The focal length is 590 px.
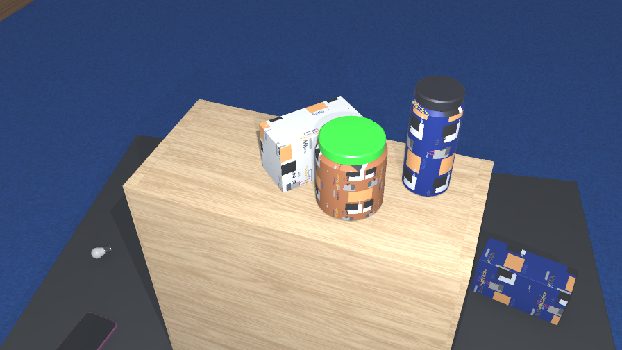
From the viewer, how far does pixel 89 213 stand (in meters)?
1.33

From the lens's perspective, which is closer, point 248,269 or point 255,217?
point 255,217

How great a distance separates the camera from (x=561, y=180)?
139.9 cm

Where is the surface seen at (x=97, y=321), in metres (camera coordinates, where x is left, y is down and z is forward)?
(0.403, 0.277, 1.110)

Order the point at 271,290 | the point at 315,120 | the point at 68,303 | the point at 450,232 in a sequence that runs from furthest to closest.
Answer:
the point at 68,303 → the point at 271,290 → the point at 315,120 → the point at 450,232

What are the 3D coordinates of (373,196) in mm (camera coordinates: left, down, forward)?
(-76, 27, 721)

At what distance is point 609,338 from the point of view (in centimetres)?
108.1

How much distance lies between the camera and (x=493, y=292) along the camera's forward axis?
3.722 feet

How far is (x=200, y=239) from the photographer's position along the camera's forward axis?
2.646ft

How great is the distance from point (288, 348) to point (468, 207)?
1.195 feet

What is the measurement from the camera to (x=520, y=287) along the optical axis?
3.577 feet

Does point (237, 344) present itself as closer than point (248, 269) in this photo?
No

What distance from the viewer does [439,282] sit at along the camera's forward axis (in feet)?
2.27

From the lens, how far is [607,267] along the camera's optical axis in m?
2.24

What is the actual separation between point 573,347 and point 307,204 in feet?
2.07

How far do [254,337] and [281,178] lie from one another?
303mm

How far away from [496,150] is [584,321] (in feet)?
5.71
